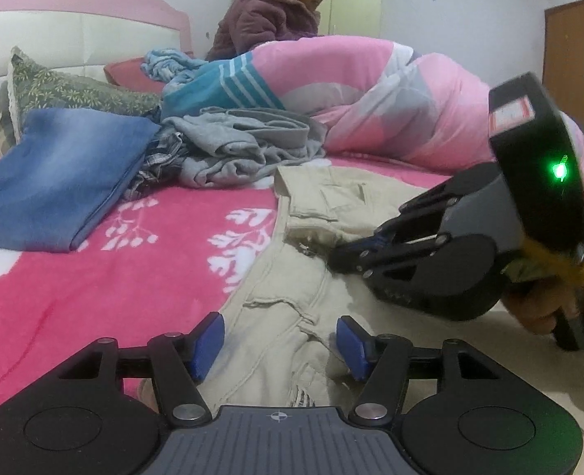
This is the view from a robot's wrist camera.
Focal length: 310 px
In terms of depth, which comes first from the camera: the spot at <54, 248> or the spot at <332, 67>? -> spot at <54, 248>
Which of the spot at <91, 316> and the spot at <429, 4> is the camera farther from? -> spot at <429, 4>
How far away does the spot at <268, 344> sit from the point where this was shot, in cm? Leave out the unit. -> 14
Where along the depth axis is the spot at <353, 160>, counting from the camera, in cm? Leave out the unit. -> 61
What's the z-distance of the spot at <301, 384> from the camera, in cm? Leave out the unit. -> 12
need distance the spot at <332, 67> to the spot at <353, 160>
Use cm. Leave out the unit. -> 19
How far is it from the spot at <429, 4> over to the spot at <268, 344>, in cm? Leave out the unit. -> 284
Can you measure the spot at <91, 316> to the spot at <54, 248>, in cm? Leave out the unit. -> 11
